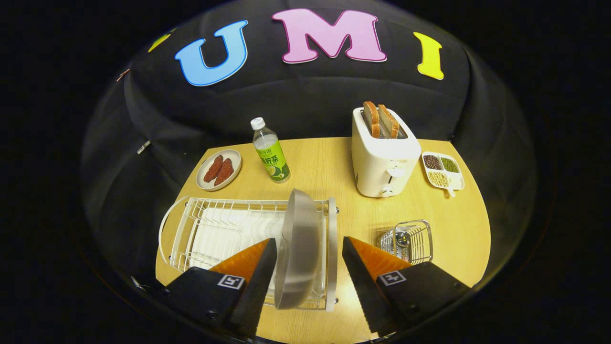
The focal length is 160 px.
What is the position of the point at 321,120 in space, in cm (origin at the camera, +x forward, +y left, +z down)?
(55.2, -4.4, -24.9)

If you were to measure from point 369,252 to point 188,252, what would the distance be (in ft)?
1.442

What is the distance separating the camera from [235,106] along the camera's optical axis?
0.481 meters

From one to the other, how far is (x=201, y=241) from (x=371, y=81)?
2.565 ft

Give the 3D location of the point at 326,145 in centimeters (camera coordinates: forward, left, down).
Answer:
(53.4, -5.8, -13.0)

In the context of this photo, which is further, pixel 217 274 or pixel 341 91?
pixel 341 91

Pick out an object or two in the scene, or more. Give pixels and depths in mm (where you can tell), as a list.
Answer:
- white toaster [384,157]: 256 mm
- white wire dish rack [214,229]
- green drink bottle [269,151]: 347 mm
- small wire basket [407,241]
- grey plate [300,239]
- wooden table [458,224]

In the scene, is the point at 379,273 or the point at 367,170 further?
the point at 367,170

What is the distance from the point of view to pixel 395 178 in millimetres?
296

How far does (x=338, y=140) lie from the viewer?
54.9cm

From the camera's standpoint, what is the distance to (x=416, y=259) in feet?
0.753

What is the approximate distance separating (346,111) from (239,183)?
472mm

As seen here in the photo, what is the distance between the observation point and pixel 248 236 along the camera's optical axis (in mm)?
328

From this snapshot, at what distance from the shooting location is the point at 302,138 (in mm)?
617

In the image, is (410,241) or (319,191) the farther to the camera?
(319,191)

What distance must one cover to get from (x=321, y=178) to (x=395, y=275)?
1.256ft

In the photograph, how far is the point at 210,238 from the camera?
32.8 centimetres

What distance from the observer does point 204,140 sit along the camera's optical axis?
61.0cm
